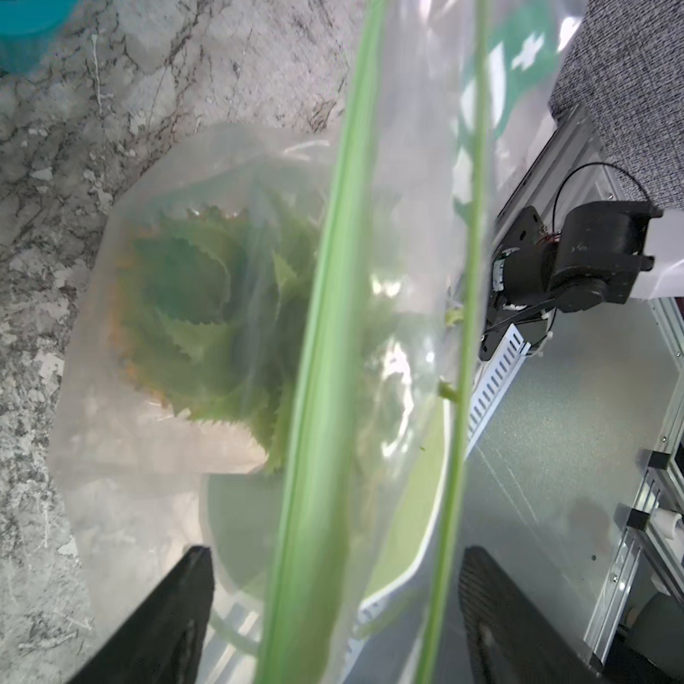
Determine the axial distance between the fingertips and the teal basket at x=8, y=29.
approx. 13.8 centimetres
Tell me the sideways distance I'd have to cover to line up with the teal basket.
left 13.5 centimetres
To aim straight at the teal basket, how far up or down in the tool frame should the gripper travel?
up 12.7 centimetres
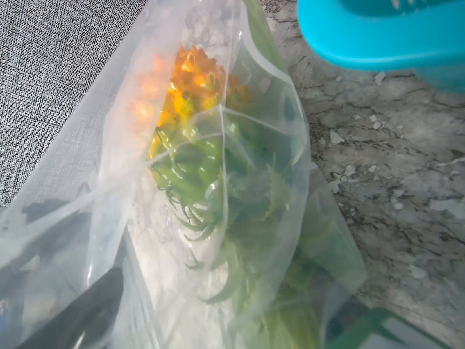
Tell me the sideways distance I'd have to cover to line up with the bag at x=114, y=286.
left 4.8 centimetres
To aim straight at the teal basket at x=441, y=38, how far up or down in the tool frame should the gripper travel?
up 9.3 centimetres
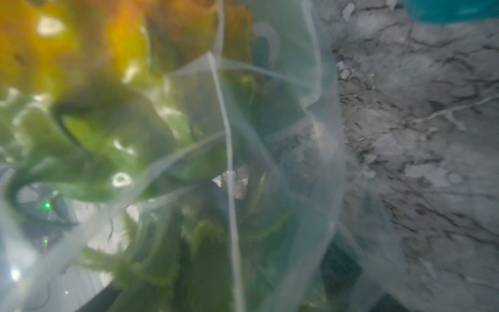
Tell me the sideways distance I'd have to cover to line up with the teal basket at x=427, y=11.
right 8.2 centimetres
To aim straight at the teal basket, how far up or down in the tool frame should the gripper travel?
up 10.5 centimetres
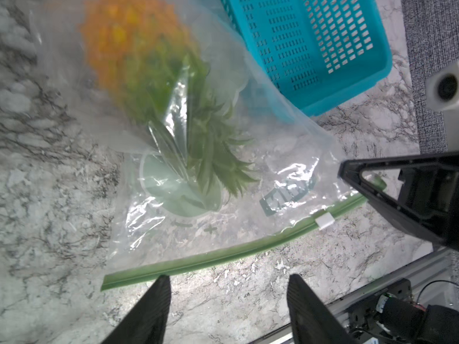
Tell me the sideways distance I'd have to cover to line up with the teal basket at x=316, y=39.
right 17.5 centimetres
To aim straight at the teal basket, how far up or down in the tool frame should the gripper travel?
up 13.3 centimetres
